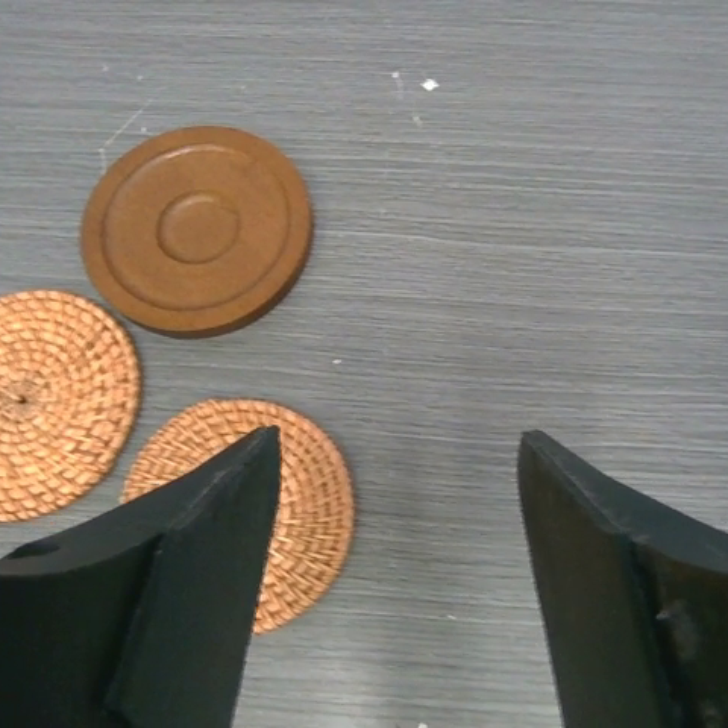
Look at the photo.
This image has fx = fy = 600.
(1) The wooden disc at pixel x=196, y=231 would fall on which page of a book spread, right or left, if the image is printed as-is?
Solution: left
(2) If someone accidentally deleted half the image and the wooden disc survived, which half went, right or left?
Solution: right
